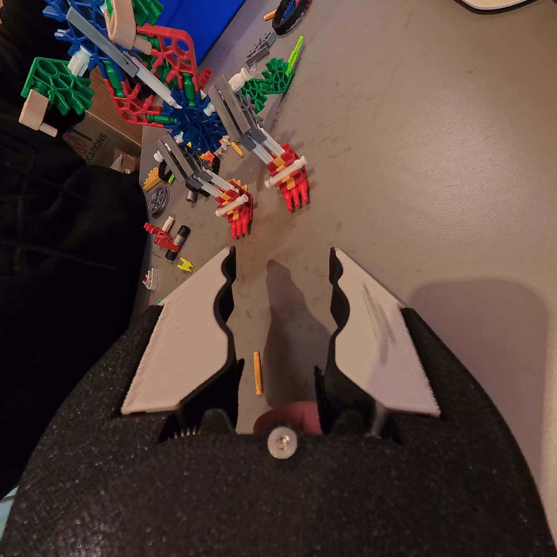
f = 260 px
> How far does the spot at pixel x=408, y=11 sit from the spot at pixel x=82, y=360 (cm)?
38.4 cm
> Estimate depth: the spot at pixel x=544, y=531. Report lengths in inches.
1.7 in
